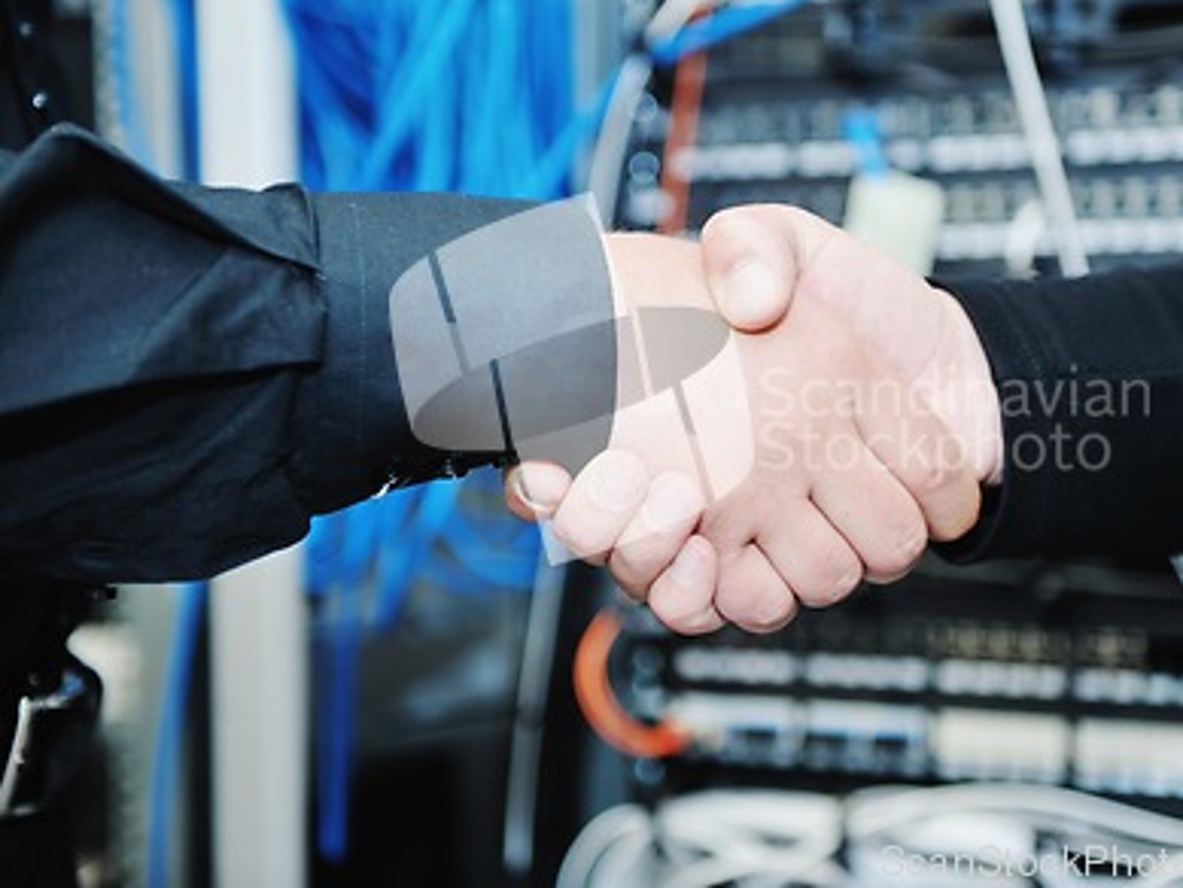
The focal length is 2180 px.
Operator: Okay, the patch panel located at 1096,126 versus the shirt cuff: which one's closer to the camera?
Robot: the shirt cuff
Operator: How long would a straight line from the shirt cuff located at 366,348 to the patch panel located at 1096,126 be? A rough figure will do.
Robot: 41 cm
